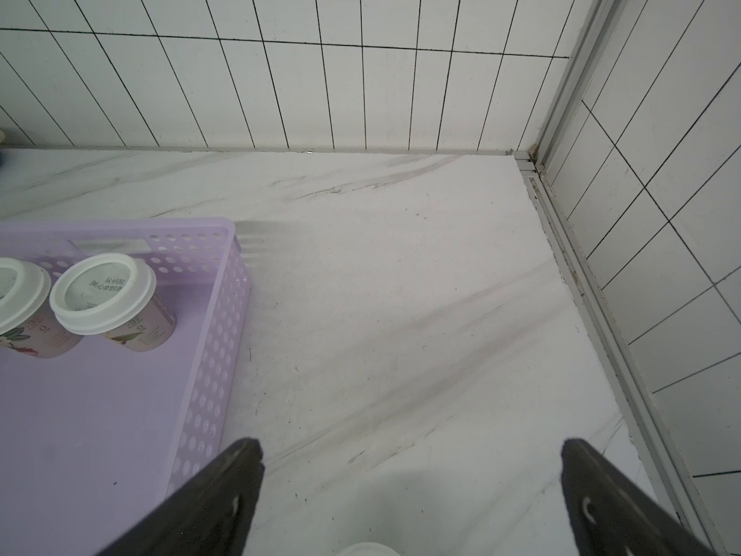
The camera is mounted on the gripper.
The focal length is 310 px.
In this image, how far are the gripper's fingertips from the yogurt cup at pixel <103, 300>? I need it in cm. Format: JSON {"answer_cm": 32.1}
